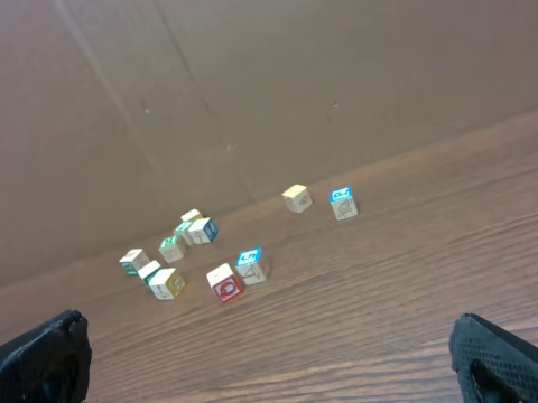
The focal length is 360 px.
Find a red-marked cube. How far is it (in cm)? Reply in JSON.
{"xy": [223, 281], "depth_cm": 42.3}
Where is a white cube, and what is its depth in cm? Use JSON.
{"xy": [341, 196], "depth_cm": 47.9}
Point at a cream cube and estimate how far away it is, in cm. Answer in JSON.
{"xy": [133, 261], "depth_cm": 57.8}
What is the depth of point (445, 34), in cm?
50.6
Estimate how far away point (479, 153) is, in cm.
48.9
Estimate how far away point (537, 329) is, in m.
0.25
